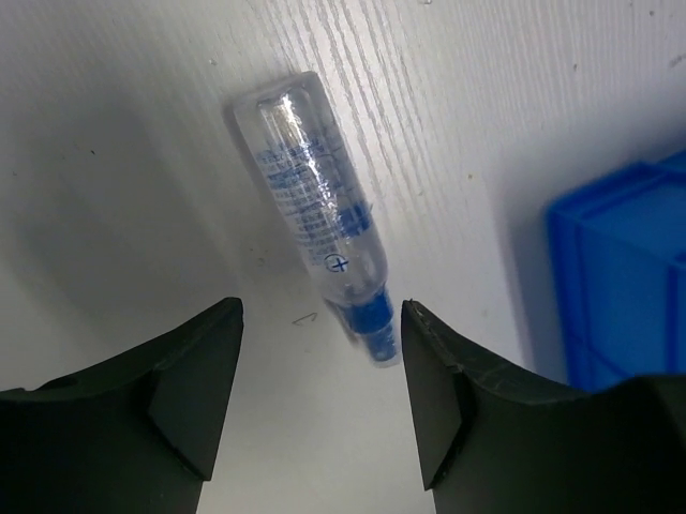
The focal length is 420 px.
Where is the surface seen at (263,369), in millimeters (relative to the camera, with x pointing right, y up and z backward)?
(-36, -54, -210)

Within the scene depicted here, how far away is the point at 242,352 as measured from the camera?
203 millimetres

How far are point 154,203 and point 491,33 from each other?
0.493 ft

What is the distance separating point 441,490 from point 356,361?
0.128 m

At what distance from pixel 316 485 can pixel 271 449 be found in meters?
0.044

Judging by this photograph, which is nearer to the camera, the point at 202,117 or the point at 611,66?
the point at 202,117

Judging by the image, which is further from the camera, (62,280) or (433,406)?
(62,280)

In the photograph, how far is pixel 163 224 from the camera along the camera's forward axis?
0.556 ft

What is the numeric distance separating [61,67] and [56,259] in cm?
7.2

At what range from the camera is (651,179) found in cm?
19.3

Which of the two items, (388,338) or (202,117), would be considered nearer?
(202,117)

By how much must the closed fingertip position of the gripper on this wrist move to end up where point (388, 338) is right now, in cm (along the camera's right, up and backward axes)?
(3.0, -1.9, -4.2)

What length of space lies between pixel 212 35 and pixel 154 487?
5.51 inches

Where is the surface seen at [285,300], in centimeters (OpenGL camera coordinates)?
(-2.3, -1.8, -19.6)

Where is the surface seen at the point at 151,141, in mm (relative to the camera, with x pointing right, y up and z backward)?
(-68, 45, -156)

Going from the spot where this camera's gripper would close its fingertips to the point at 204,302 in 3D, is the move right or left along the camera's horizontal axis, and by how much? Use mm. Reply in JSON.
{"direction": "left", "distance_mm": 53}

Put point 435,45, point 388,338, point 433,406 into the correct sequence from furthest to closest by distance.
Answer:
point 388,338 > point 435,45 > point 433,406

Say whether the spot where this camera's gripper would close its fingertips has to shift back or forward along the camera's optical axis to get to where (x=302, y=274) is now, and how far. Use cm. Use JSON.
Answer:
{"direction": "forward", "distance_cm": 4.3}

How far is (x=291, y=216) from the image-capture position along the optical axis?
6.04 inches

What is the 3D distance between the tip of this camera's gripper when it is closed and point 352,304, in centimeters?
3.0

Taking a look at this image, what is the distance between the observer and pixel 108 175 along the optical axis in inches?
6.21

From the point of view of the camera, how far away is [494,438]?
0.198ft

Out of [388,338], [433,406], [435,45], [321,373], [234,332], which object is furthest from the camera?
[321,373]

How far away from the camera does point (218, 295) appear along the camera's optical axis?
187 millimetres

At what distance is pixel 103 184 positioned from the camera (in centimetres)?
15.9

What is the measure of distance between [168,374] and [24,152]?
0.383 feet

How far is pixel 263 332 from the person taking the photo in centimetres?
20.1
